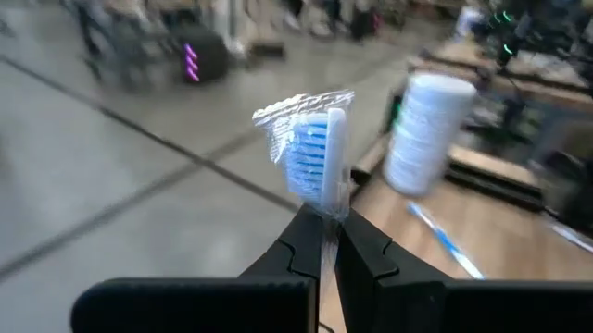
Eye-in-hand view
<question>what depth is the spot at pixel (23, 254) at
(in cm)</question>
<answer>about 138 cm</answer>
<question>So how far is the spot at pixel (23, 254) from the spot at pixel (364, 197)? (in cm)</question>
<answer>about 165 cm</answer>
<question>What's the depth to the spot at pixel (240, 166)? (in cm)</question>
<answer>about 211 cm</answer>
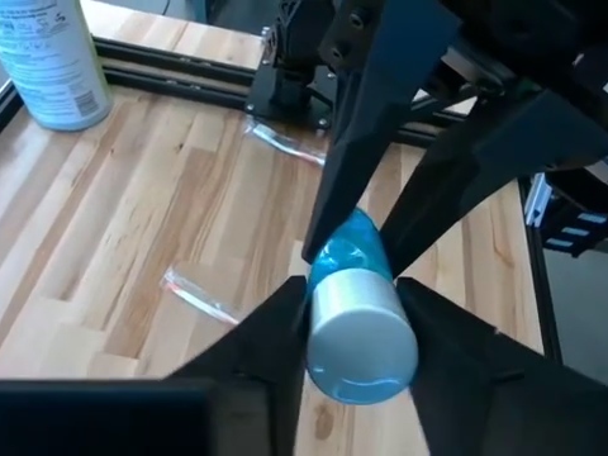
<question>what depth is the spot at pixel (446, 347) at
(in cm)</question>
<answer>about 7 cm</answer>
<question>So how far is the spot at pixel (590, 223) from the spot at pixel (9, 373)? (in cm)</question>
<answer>about 84 cm</answer>
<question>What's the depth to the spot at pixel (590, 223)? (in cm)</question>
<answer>about 69 cm</answer>
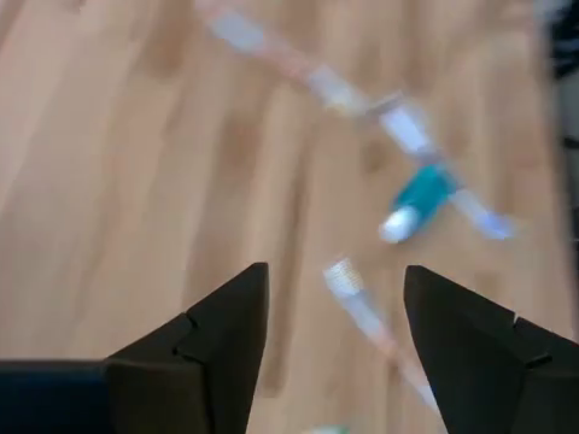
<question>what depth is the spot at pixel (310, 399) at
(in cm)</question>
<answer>about 30 cm</answer>
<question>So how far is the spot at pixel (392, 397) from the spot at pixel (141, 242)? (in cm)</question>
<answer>about 24 cm</answer>
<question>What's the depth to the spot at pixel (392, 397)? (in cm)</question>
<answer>about 32 cm</answer>
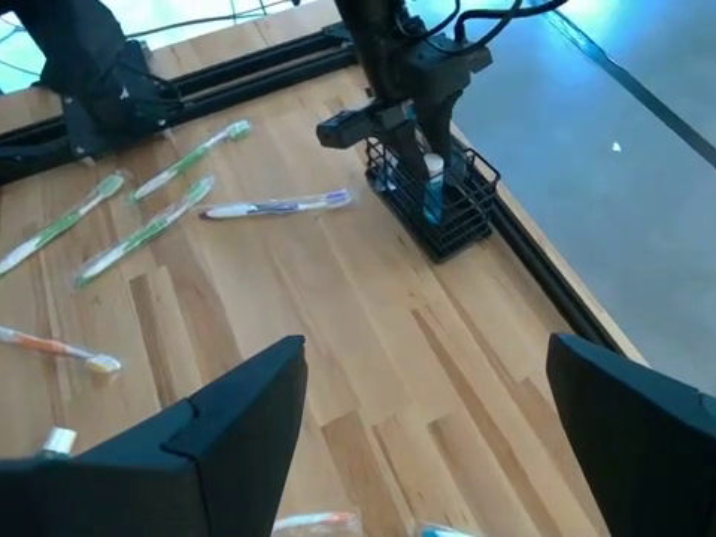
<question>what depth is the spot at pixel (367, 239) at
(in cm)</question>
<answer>about 57 cm</answer>
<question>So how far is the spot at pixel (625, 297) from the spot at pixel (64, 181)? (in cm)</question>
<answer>about 144 cm</answer>
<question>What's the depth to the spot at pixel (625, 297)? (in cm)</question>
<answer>about 142 cm</answer>
